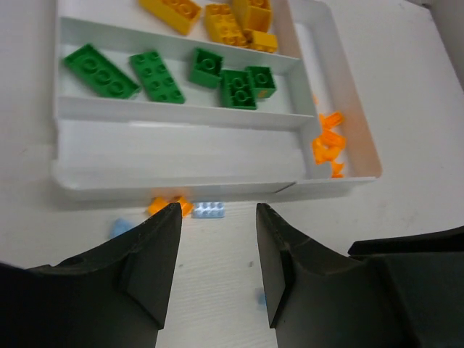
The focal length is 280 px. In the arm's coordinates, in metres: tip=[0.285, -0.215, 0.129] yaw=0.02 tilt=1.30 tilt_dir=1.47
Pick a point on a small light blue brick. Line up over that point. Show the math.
Small light blue brick: at (204, 209)
Spot straight below the gripper: (173, 243)
Offset right in the image ≈ 0.027 m
Offset up in the image ≈ 0.033 m
Image right, in the arm's axes = (cos(yaw), sin(yaw)) = (cos(0.02), sin(0.02)) = (1.000, 0.020)
Image up, in the arm's axes = (-sin(yaw), cos(yaw)) = (-0.020, 1.000)
Move = offset right × image right + offset up × image up = 0.027 × (1.000, 0.020) + 0.033 × (-0.020, 1.000) = (0.026, 0.034) m
New position = tip + move = (0.285, -0.215) + (0.026, 0.034) = (0.311, -0.181) m
Distance to move = √(0.026² + 0.034²) = 0.043 m
Lined up already (within 0.02 m)? 0.043 ≥ 0.02, so no
